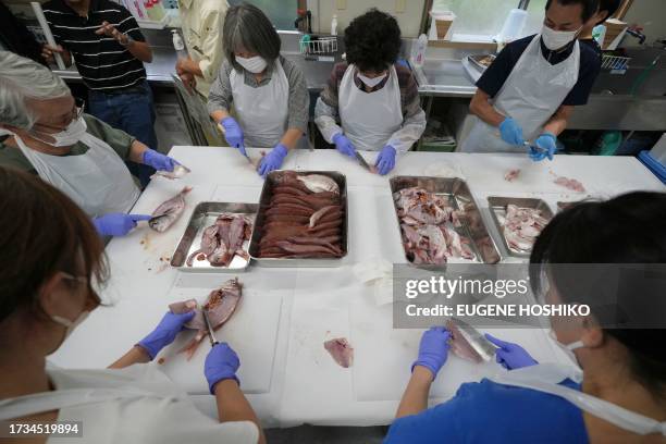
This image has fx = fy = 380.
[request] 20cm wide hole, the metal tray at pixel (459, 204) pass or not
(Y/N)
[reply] N
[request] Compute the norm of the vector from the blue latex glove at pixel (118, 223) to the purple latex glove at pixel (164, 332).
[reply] 43.4cm
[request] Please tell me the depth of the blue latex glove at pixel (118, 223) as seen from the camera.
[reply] 115.2cm
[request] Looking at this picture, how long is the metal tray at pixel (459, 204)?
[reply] 44.9cm
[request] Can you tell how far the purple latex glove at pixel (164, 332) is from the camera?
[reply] 91.5cm
